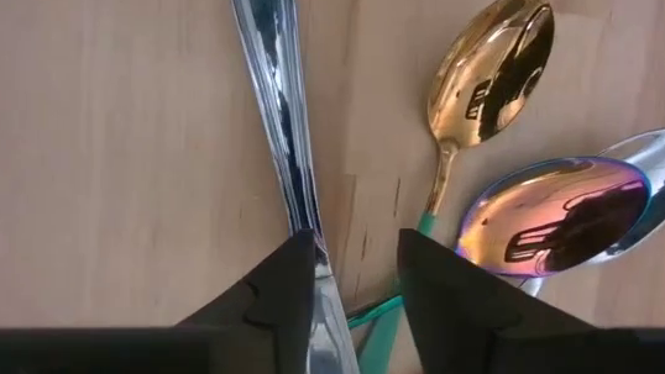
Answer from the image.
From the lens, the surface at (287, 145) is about 132 mm away.
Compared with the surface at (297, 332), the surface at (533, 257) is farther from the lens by 65 mm.
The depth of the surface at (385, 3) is 135 mm.
